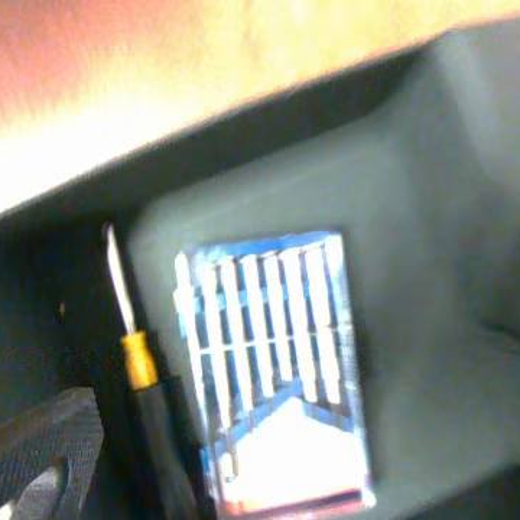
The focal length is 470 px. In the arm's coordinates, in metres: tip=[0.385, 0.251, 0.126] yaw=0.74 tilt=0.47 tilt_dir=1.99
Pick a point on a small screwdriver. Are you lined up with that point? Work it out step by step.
Small screwdriver: at (176, 493)
Where the gripper would land: (271, 335)
Gap right in the image ≈ -0.043 m
Gap up in the image ≈ -0.072 m
Image right, in the arm's axes = (cos(yaw), sin(yaw)) = (cos(0.74), sin(0.74)) = (0.738, 0.674)
Image up, in the arm's axes = (-sin(yaw), cos(yaw)) = (-0.674, 0.738)
Move = gap right × image right + gap up × image up = -0.043 × (0.738, 0.674) + (-0.072) × (-0.674, 0.738) = (0.017, -0.082) m
Target = tip + move = (0.385, 0.251) + (0.017, -0.082) = (0.402, 0.169) m
Length of the move = √(0.017² + (-0.082)²) = 0.084 m
Lined up (within 0.02 m)? 0.084 ≥ 0.02, so no
